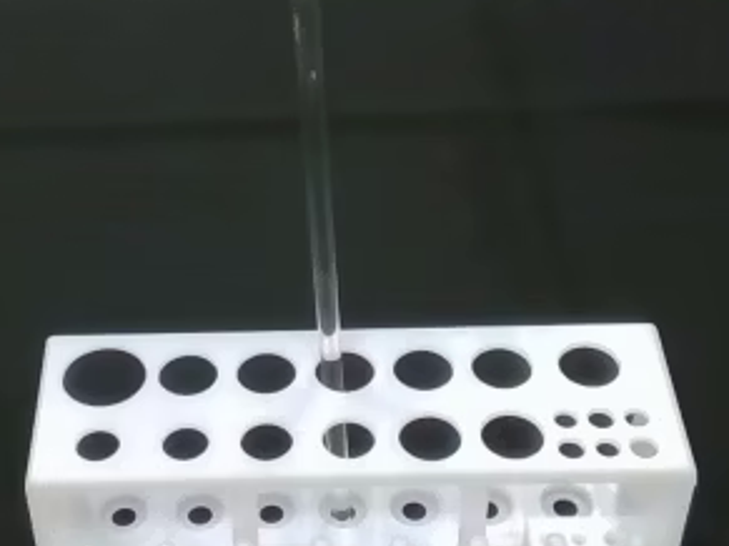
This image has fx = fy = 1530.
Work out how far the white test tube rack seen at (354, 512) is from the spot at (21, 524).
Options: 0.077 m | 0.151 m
0.151 m
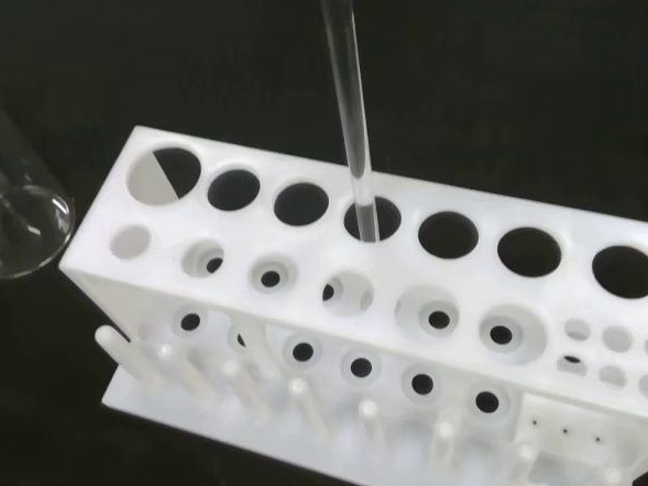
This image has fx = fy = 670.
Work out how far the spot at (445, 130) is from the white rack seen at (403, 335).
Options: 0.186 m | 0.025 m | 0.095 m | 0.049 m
0.186 m
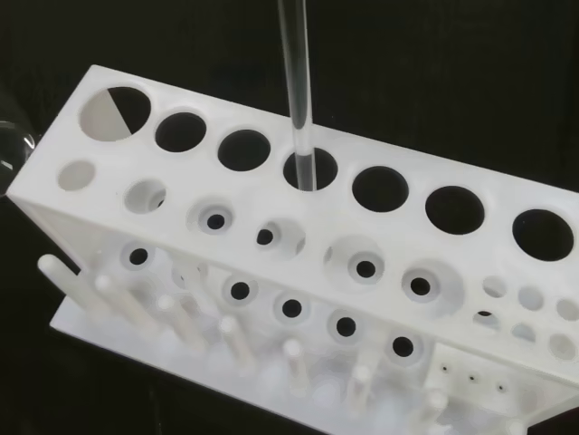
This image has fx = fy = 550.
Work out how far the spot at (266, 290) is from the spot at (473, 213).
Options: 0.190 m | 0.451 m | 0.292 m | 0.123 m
0.123 m
